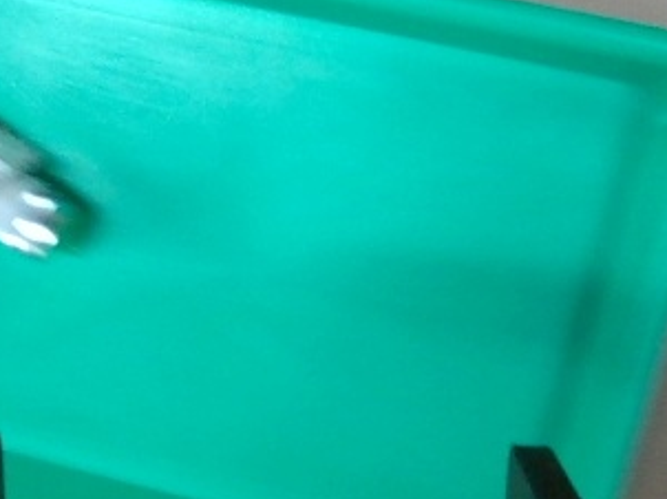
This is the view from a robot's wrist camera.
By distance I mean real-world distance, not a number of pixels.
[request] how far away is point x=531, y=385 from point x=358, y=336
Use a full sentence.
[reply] The 3D distance between point x=358, y=336 and point x=531, y=385 comes to 7.1 cm.
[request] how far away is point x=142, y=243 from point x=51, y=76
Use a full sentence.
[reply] The 3D distance between point x=51, y=76 and point x=142, y=243 comes to 7.7 cm.
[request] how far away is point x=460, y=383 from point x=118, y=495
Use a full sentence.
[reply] The 3D distance between point x=118, y=495 and point x=460, y=383 comes to 15.6 cm.
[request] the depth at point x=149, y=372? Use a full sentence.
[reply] The z-distance from the camera to point x=149, y=372 is 36.7 cm.
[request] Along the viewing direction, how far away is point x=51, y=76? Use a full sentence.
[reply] The distance from the camera to point x=51, y=76 is 33.4 cm.
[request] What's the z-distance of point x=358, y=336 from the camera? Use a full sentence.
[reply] Looking through the camera, point x=358, y=336 is about 35.2 cm away.
